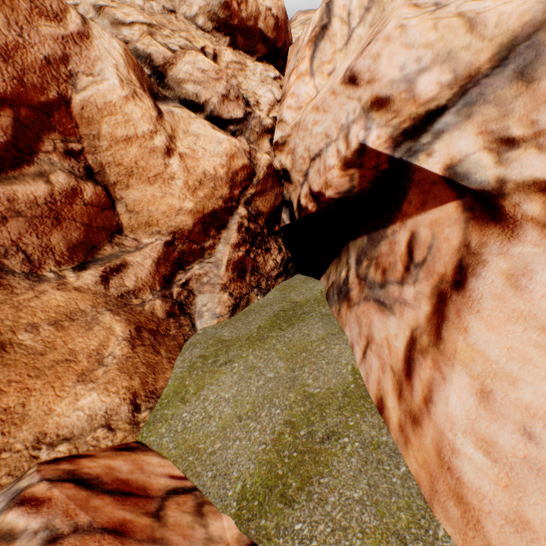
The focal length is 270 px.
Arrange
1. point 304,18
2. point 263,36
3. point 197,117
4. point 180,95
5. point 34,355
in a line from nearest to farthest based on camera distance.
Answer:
1. point 34,355
2. point 197,117
3. point 180,95
4. point 263,36
5. point 304,18

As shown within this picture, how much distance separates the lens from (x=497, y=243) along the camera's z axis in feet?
11.0

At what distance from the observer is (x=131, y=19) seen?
23.3 ft

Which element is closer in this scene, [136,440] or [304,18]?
[136,440]

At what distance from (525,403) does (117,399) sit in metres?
6.55

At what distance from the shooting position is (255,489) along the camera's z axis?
451cm

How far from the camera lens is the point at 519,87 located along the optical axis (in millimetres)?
3477

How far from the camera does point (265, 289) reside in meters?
10.6

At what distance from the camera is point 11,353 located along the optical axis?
4.63m

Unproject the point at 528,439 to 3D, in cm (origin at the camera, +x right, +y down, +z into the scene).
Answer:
(262, 171, 280)

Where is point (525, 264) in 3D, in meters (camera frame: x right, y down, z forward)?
(2.82, -0.09, 3.05)

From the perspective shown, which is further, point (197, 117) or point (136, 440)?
point (197, 117)

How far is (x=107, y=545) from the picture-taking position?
3.27m

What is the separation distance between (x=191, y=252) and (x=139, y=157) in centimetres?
279

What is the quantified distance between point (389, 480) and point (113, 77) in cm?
873

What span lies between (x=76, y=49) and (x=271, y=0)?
755 centimetres

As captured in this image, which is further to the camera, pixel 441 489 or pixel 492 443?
pixel 441 489

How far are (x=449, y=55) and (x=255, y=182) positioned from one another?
5126 mm

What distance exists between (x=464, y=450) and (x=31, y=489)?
5.75m

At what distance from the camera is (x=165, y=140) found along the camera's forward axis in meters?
6.32

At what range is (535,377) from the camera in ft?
9.25

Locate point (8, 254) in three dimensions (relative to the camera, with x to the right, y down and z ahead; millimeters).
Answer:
(-4976, -346, 5145)

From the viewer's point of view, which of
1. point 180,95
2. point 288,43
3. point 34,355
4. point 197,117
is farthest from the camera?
point 288,43
